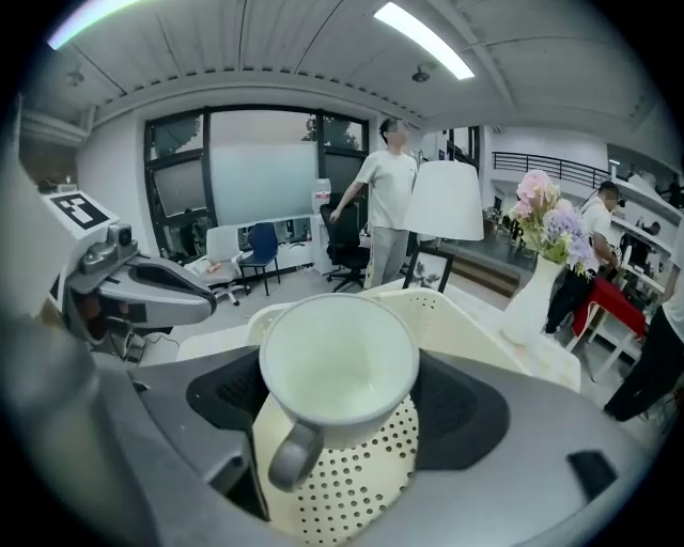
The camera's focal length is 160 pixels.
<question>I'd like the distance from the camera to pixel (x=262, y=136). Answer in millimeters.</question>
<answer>Depth: 1797 millimeters.</answer>
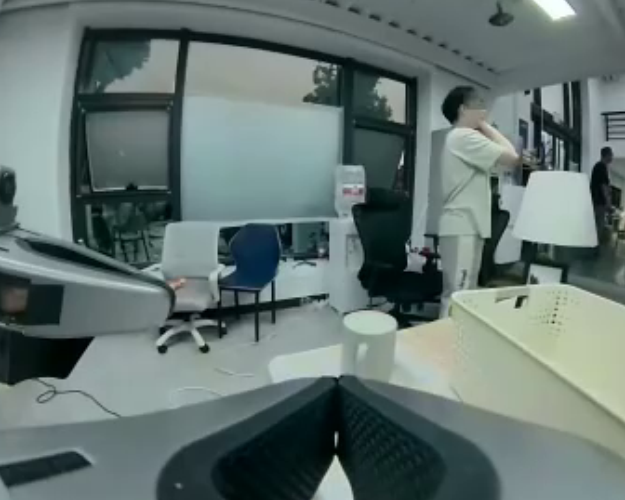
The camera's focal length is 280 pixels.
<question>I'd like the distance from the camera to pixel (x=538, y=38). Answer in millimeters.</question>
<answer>Depth: 1962 millimeters.</answer>
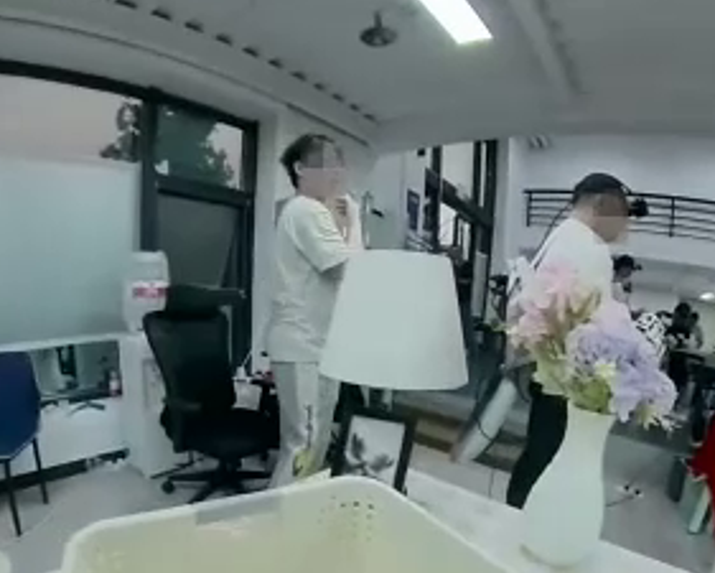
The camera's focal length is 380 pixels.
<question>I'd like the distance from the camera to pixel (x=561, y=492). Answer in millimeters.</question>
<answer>Depth: 402 millimeters.</answer>
